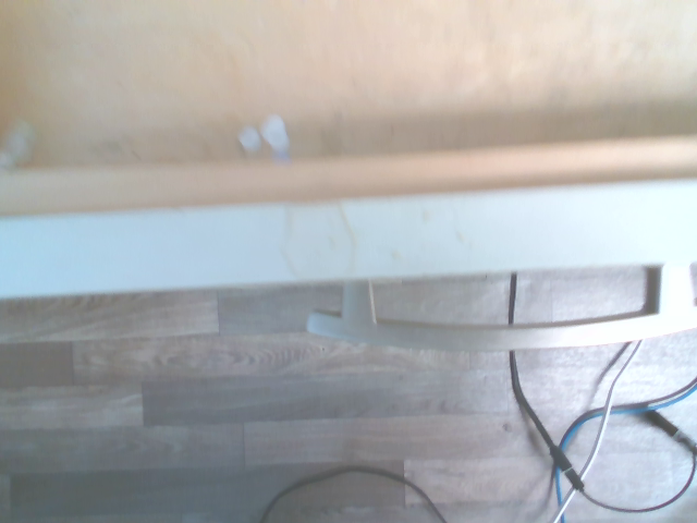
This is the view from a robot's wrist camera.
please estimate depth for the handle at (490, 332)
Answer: 21 centimeters
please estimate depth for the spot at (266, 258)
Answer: 16 centimeters
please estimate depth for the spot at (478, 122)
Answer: 26 centimeters
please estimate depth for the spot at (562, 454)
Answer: 93 centimeters
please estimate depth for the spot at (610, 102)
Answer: 26 centimeters
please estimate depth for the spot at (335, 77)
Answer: 26 centimeters
